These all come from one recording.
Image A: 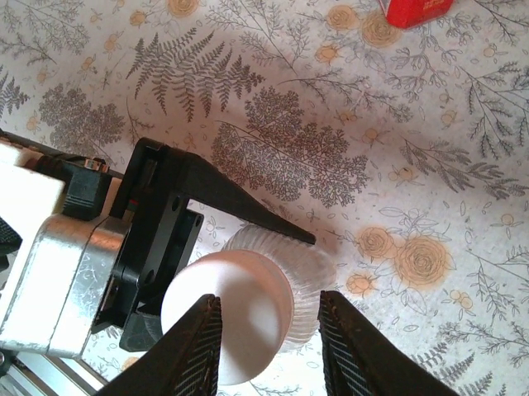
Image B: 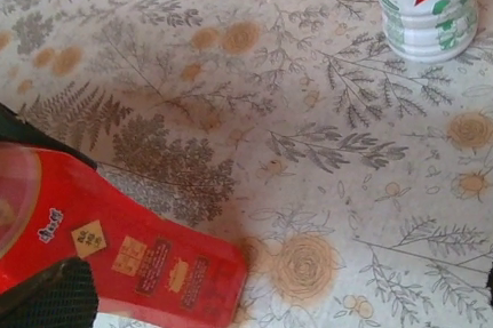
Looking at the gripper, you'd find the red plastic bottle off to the left in this shot.
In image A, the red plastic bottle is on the right.
